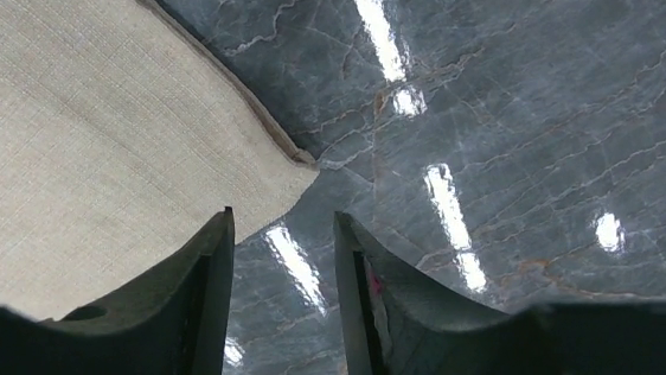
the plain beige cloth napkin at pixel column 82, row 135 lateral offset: 8 centimetres left.
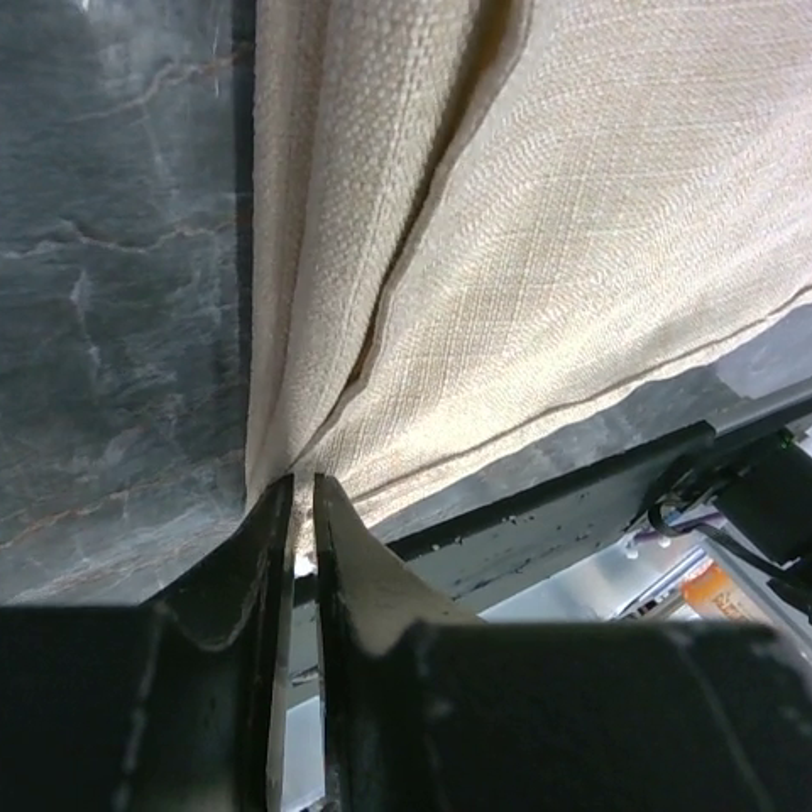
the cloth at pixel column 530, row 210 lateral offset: 4 centimetres right.
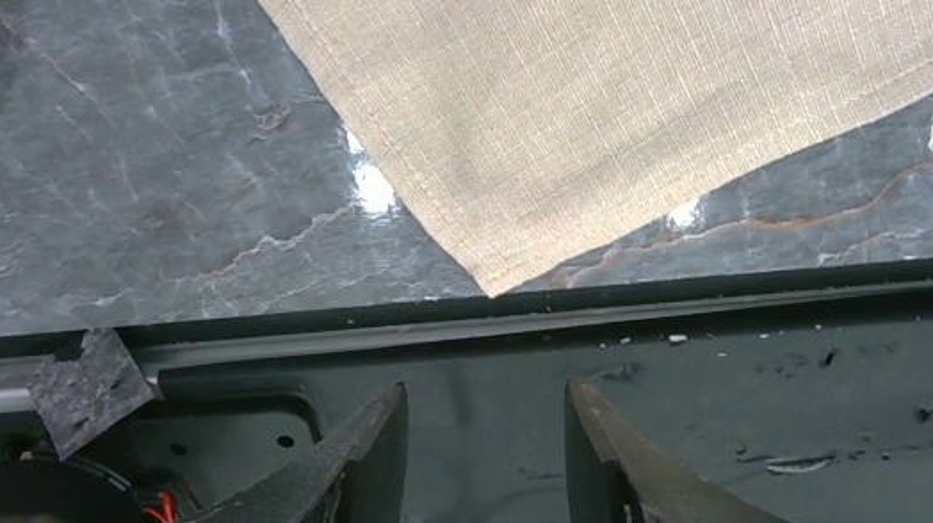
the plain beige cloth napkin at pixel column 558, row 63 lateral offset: 2 centimetres right.
